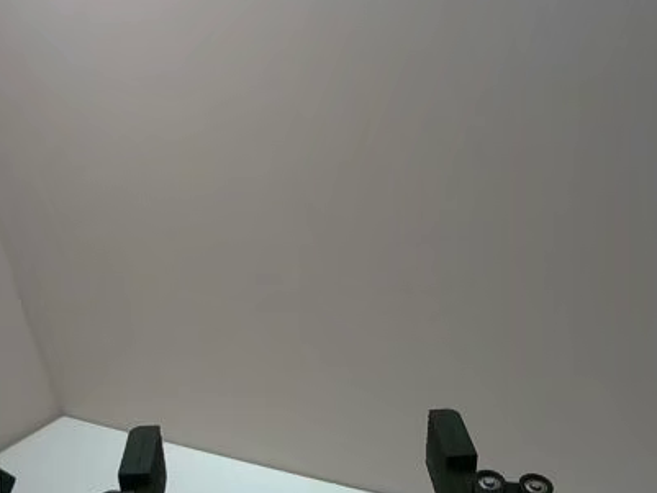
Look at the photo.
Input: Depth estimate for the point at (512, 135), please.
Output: 44.7 cm
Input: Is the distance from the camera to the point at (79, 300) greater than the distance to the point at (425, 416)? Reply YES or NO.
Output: YES
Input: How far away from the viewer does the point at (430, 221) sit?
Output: 50.6 cm
